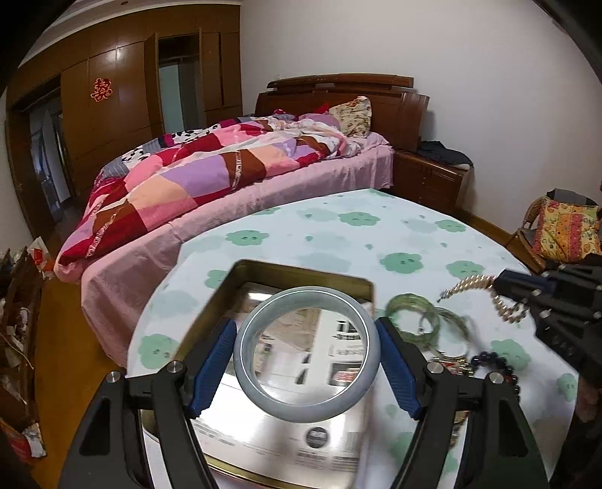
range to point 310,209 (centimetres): 41.2
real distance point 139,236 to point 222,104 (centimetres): 303.0
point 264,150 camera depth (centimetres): 101.1
